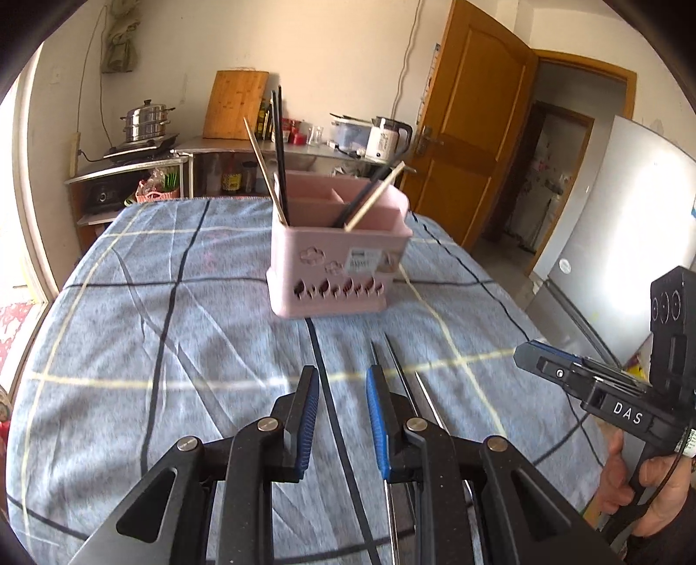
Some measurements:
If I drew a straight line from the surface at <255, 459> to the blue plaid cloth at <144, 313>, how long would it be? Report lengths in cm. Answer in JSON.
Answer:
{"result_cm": 27.7}
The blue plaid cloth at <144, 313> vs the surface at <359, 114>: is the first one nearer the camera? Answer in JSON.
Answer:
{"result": true}
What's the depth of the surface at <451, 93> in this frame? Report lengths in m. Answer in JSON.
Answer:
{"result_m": 1.049}
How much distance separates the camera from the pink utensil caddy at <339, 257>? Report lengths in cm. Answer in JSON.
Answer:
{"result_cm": 27.1}
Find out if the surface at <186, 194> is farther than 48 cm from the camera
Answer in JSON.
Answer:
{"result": true}
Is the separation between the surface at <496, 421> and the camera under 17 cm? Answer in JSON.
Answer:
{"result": false}
